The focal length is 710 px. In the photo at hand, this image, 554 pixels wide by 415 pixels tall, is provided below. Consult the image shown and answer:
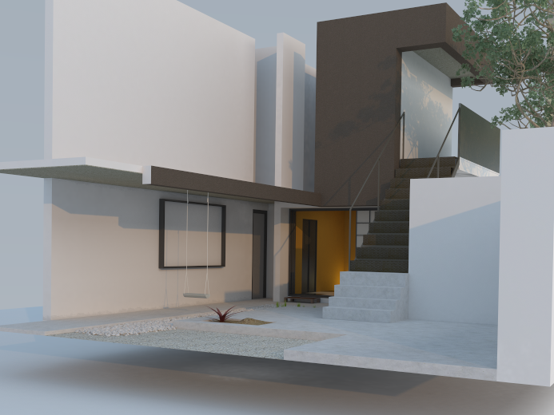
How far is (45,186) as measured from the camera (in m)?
11.2

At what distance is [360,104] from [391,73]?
2.80 feet

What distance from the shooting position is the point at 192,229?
13982 millimetres

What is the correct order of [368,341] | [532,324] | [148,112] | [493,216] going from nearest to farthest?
1. [532,324]
2. [368,341]
3. [493,216]
4. [148,112]

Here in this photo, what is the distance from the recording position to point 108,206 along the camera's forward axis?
12.1 meters

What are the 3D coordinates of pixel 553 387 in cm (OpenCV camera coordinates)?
(380, 247, 932)

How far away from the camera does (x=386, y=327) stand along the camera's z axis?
9.84 metres

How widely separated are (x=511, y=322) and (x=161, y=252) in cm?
802

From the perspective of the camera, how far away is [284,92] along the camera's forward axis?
1554 centimetres

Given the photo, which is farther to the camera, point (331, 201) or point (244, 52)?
point (244, 52)

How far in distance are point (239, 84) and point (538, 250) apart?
33.5 feet

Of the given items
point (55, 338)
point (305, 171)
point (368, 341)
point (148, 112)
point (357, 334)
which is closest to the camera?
point (368, 341)

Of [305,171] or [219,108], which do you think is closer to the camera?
[219,108]

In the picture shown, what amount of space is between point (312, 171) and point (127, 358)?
26.9 feet

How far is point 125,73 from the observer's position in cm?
1255

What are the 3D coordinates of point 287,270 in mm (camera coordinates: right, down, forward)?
(230, 1382, 15507)

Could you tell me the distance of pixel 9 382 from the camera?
9.55 meters

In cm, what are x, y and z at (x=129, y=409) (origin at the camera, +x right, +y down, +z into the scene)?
(-168, 230, 801)

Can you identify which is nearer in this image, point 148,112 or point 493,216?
point 493,216

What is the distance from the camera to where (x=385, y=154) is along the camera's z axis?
45.2 ft

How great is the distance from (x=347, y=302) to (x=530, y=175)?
16.9ft

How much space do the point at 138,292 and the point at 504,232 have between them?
7822 millimetres

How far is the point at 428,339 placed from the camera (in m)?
8.54
